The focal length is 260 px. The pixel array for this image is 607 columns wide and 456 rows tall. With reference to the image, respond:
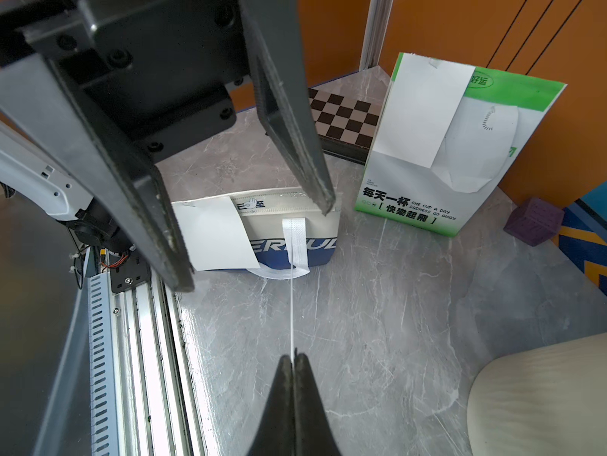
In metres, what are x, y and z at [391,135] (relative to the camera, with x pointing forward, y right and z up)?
(0.394, 0.134, 0.133)

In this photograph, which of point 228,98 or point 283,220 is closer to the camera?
point 228,98

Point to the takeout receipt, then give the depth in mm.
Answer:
(217, 234), 285 mm

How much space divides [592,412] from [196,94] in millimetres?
361

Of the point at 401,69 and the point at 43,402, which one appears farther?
the point at 43,402

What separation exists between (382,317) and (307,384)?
41.3cm

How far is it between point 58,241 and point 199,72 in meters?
0.640

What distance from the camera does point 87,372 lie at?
16.61 inches

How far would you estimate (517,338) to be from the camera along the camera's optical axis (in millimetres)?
441

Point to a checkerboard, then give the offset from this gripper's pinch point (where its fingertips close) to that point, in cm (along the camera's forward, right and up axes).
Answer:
(344, 114), offset (53.2, 10.2, 31.1)

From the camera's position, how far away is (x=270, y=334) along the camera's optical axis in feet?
1.455

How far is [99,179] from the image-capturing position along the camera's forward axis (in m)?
0.077

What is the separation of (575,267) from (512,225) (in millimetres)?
124

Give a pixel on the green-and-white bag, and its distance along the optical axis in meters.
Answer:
(448, 189), 0.433 meters

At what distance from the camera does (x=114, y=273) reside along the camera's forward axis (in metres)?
0.483

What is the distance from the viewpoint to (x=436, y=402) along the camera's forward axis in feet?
1.315

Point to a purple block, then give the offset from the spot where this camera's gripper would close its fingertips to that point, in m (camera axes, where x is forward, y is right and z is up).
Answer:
(532, 220), offset (0.383, 0.416, 0.061)

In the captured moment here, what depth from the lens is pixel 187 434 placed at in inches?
15.11

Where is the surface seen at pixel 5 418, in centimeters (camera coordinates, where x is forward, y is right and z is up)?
(39.2, -47.4, -28.2)

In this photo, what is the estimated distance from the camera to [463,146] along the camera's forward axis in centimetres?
38.0

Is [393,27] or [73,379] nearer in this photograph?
[73,379]
